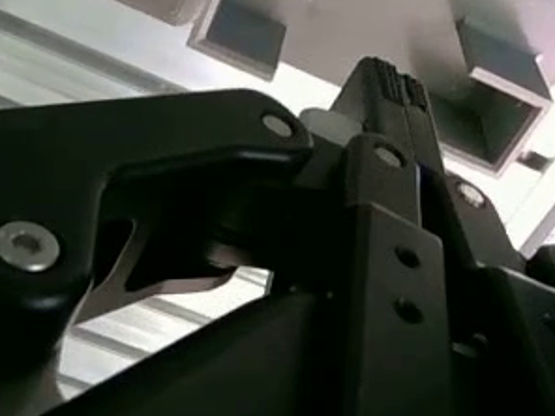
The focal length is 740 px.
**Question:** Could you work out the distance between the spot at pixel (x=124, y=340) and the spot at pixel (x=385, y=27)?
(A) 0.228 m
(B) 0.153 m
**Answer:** A

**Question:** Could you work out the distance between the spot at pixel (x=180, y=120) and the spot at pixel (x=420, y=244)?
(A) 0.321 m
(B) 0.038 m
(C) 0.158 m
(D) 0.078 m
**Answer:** B

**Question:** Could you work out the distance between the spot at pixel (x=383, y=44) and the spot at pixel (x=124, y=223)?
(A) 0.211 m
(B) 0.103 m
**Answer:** A

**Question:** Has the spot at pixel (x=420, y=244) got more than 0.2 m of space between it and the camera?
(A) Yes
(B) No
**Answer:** B

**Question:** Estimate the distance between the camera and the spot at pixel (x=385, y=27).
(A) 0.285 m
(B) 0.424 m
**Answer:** A

